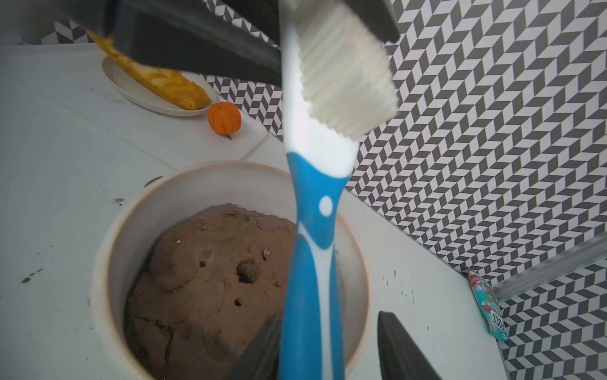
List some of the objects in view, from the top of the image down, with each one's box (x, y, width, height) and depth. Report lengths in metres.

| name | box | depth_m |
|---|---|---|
| white plate | [102, 57, 115, 60] | 0.422 |
| orange pumpkin | [208, 102, 34, 37] | 0.459 |
| white bowl | [91, 162, 280, 218] | 0.159 |
| brown clay | [126, 204, 169, 176] | 0.186 |
| teal snack packet | [469, 270, 40, 71] | 0.583 |

